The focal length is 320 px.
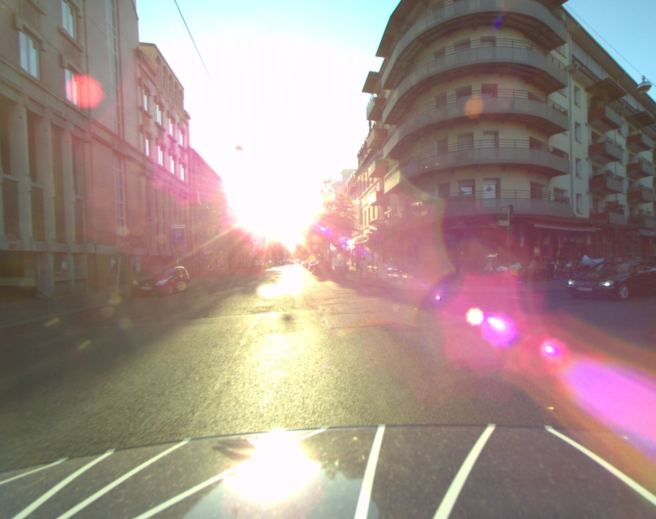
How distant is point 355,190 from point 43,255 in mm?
36739

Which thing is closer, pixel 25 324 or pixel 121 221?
pixel 25 324

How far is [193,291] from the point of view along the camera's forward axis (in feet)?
71.3

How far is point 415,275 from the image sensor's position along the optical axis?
23.0 meters

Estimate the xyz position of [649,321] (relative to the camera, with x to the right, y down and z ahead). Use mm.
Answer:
(8215, 1580, 6988)

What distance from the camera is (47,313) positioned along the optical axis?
538 inches

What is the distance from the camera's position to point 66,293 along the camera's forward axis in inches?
701

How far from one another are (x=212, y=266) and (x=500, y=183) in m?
30.2

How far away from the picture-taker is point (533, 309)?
29.8ft

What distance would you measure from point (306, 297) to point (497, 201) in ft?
37.8

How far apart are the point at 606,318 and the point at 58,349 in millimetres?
12713

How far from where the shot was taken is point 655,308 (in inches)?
332

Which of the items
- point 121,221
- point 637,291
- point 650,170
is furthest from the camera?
point 650,170

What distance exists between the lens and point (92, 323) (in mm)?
10867

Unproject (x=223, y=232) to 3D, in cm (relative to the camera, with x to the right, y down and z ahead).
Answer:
(-1447, -378, 5017)

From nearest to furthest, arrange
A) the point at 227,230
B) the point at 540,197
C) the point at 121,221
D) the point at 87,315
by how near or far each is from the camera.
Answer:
the point at 87,315 → the point at 540,197 → the point at 121,221 → the point at 227,230

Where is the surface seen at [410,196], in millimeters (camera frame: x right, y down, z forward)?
(6316, -4663, 23606)

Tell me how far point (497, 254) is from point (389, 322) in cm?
1335

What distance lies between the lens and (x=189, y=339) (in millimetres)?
7465

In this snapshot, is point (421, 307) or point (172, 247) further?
point (172, 247)

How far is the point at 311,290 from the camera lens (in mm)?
18373

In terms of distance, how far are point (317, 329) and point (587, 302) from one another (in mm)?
9559

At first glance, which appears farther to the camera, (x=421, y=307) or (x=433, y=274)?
(x=433, y=274)
